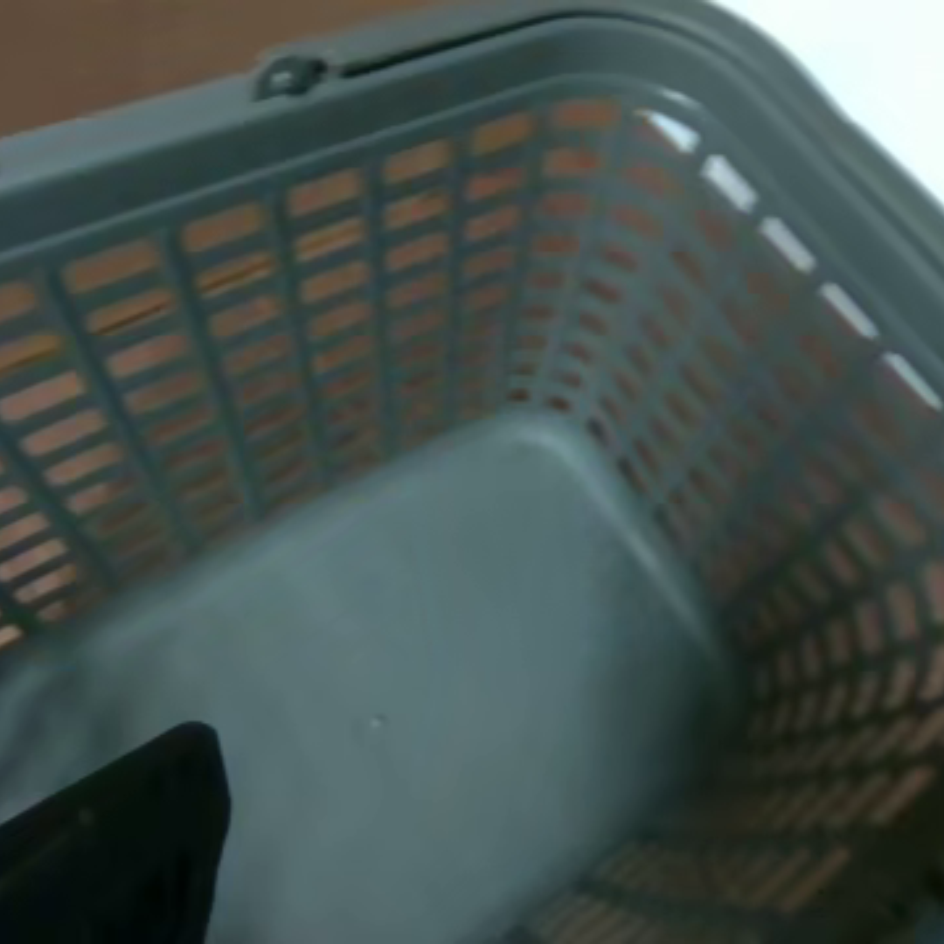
Input: Is the basket @ (465, 339) left or right of the robot hand?
Output: Left
Input: What is the forward (approach-axis) distance from the jaw tips to the basket @ (465, 339)? Roughly is fine.
Output: 33 centimetres
